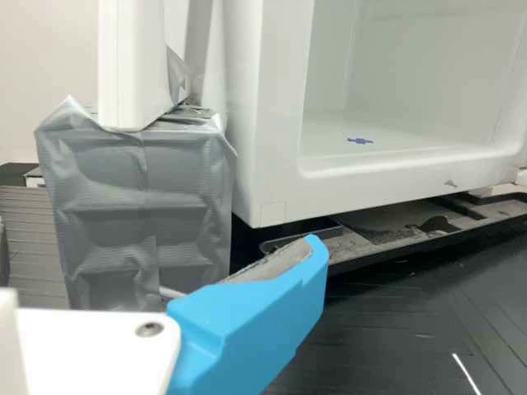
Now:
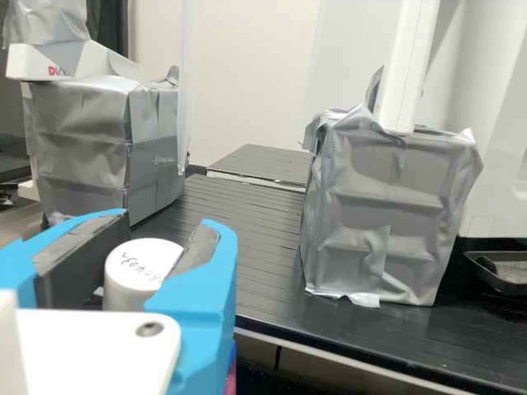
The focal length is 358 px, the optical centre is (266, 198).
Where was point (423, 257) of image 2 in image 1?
[201, 262]
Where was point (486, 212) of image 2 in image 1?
[274, 198]
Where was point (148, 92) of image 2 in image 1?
out of view
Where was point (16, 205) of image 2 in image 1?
out of view
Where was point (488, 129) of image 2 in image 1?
[253, 110]
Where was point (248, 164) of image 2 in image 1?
hidden
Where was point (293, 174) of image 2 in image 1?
hidden
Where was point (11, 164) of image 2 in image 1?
out of view
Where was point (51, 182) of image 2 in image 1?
out of view
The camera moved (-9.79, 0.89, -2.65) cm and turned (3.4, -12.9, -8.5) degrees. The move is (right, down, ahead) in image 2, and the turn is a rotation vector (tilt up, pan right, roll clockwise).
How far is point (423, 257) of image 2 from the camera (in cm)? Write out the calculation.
Match in image 1: (201, 262)
Lens distortion: small
Corrected for the turn = (201, 262) rotated by (-3.4, 12.9, 8.5) degrees = (272, 278)
Shift in x = 272 - 423 = -151 px
Pixels from centre = 272 - 266 = 6 px
Depth = (focal length · move right - pixels from centre · move ahead) / shift = (358 · (-9.79) - 6 · (-2.65)) / (-151) = (-3504.82 - (-15.9)) / (-151) = -3488.92 / (-151) = 23.1 cm
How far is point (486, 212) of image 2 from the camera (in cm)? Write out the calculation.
Match in image 1: (274, 198)
Lens distortion: small
Corrected for the turn = (274, 198) rotated by (-3.4, 12.9, 8.5) degrees = (355, 227)
Shift in x = 355 - 486 = -131 px
Pixels from centre = 355 - 266 = 89 px
Depth = (focal length · move right - pixels from centre · move ahead) / shift = (358 · (-9.79) - 89 · (-2.65)) / (-131) = (-3504.82 - (-235.85)) / (-131) = -3268.97 / (-131) = 25.0 cm
